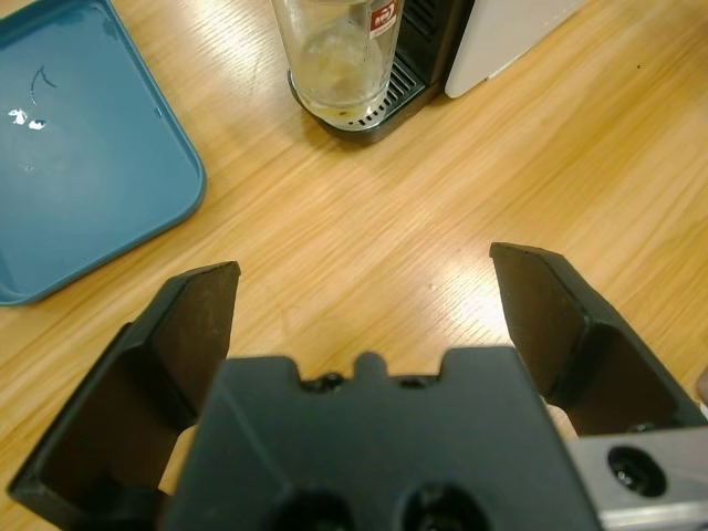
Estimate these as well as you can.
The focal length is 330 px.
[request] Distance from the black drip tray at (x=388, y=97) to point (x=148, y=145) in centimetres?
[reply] 17.8 centimetres.
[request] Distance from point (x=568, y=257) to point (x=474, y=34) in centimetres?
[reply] 16.2 centimetres.
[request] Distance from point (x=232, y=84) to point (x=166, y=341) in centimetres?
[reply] 25.2 centimetres.
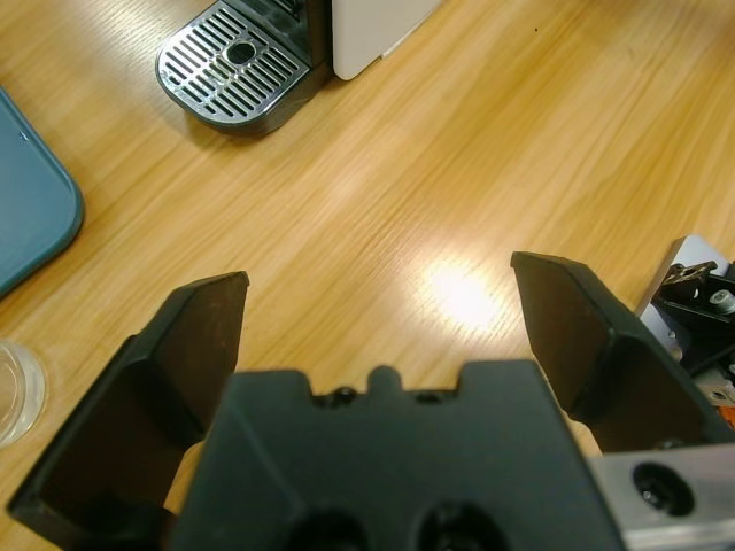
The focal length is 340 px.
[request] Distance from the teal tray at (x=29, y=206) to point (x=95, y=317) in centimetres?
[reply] 8.7 centimetres.
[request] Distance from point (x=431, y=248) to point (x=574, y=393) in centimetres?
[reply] 16.8 centimetres.
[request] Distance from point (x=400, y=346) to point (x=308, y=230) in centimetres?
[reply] 10.0 centimetres.
